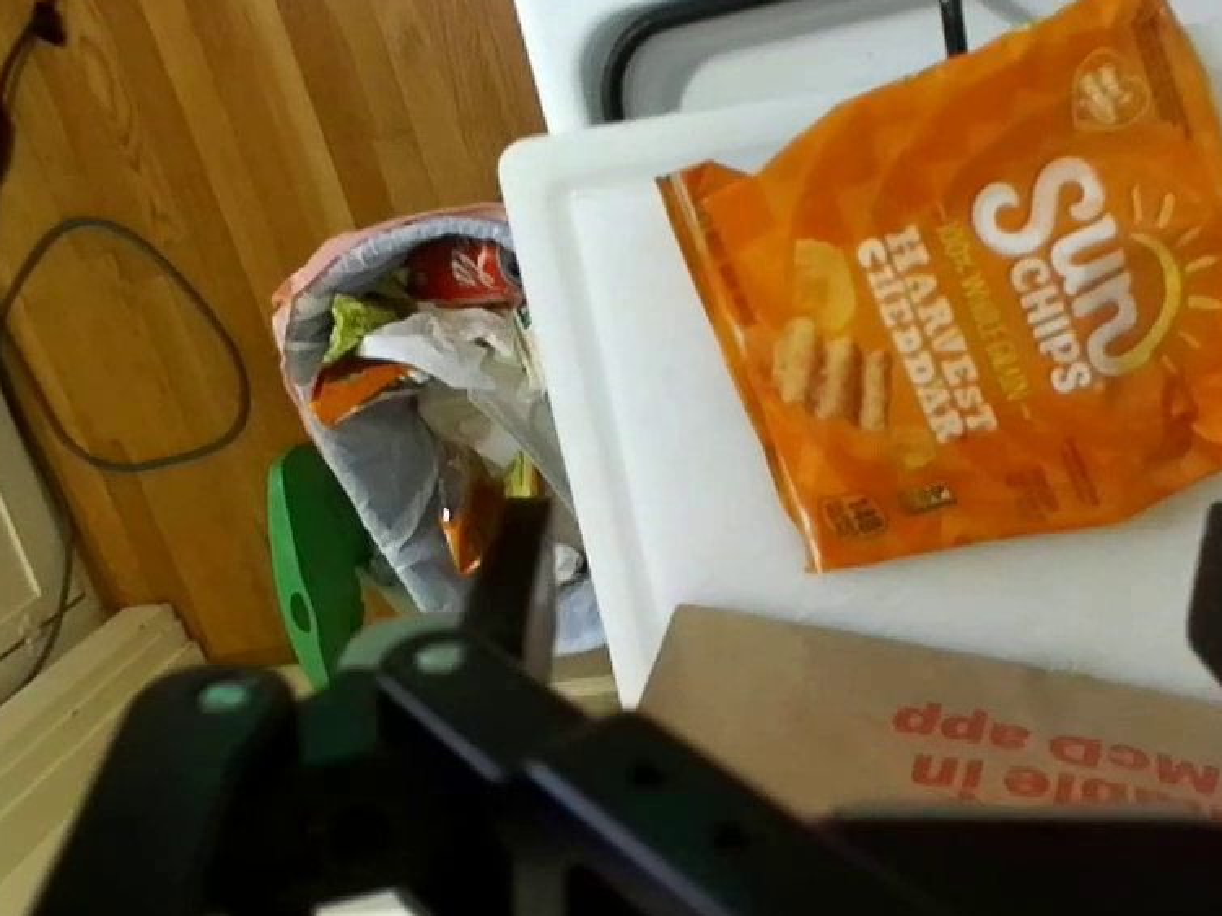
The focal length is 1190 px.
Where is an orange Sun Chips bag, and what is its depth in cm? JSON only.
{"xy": [980, 275], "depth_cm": 32.8}
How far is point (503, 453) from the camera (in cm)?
105.4
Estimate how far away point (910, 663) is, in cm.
38.5
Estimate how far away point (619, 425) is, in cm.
39.8
